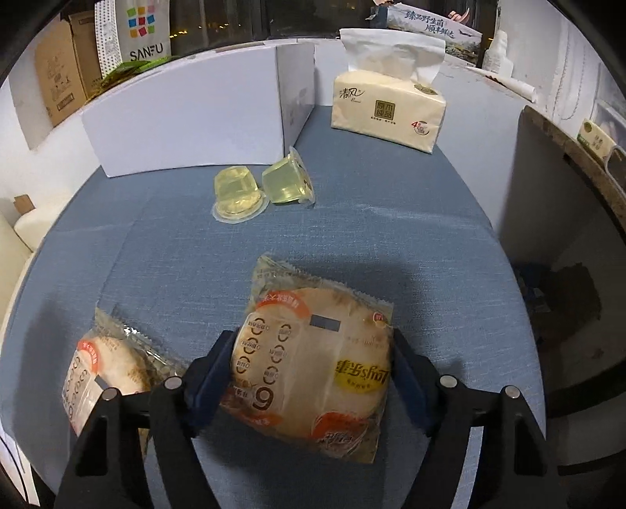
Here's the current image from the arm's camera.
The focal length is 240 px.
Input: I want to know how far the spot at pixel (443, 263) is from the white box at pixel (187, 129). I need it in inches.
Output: Around 10.0 inches.
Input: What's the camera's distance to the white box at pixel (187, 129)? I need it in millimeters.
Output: Around 185 millimeters.
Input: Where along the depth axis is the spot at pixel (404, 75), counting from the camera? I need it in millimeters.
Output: Around 194 millimeters.
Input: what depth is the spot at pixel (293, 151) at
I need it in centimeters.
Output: Around 15.7 centimeters.
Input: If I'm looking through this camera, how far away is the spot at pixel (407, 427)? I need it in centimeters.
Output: Around 9.4 centimeters.
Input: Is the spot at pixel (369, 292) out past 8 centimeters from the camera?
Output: Yep.
